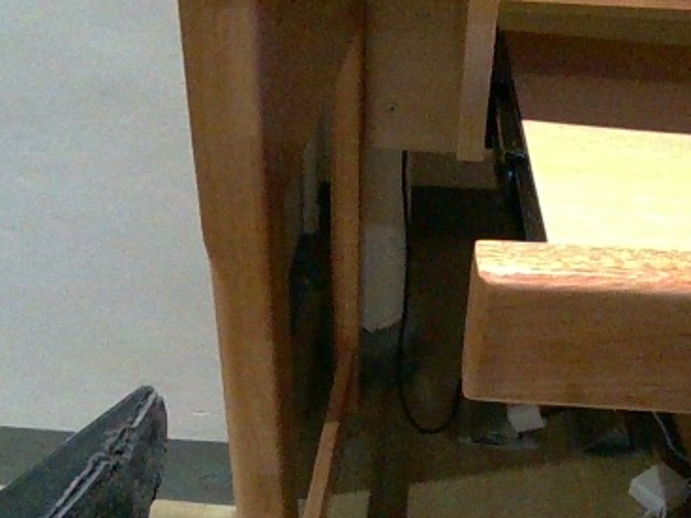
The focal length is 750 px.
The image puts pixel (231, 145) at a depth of 0.363 m.
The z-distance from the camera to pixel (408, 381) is 1.298 m.
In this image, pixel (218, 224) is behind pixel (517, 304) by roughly 0.196 m.
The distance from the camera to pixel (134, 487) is 0.090 m.
